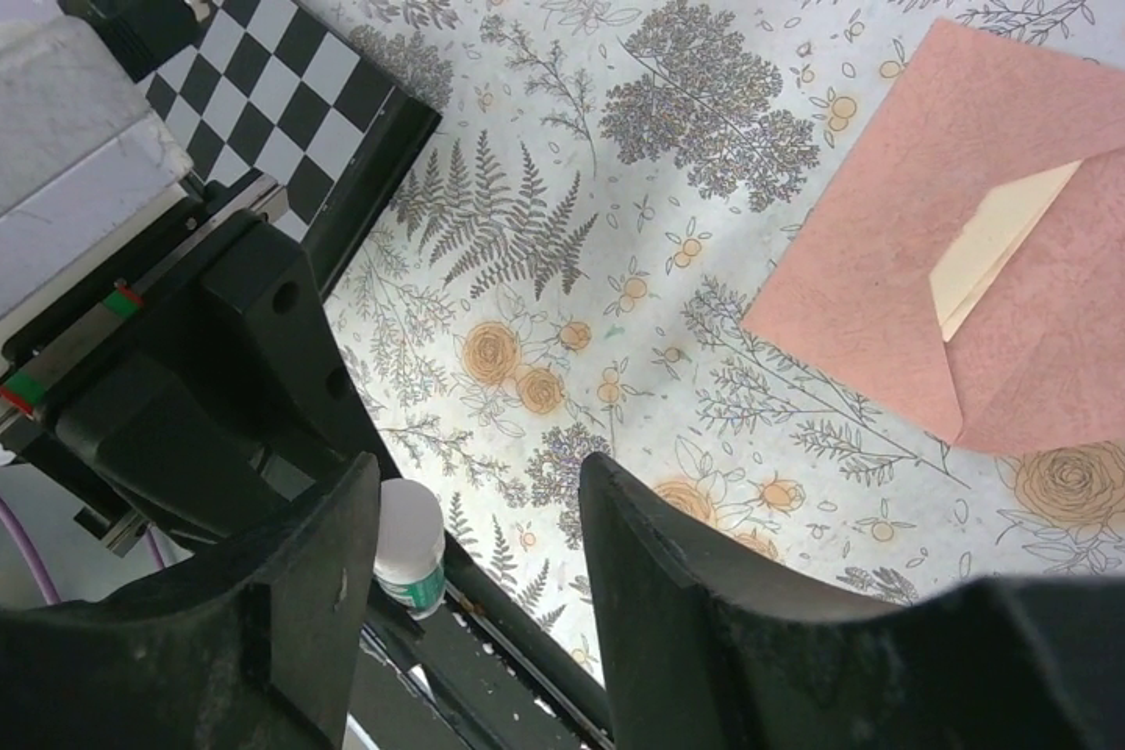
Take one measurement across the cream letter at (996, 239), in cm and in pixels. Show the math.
Actual size ≈ 2.3 cm
Endpoints: (969, 219), (1013, 252)
Size in the image = √((1013 − 969)² + (252 − 219)²) = 55 px
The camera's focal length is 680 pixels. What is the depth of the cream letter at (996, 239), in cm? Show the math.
Depth = focal length × actual size ÷ size in the image = 680 × 2.3 ÷ 55 = 28.4 cm
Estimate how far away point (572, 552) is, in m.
0.40
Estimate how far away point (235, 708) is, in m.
0.06
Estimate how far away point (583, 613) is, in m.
0.40
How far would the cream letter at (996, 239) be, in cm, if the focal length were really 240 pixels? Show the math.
Depth = focal length × actual size ÷ size in the image = 240 × 2.3 ÷ 55 = 10.0 cm
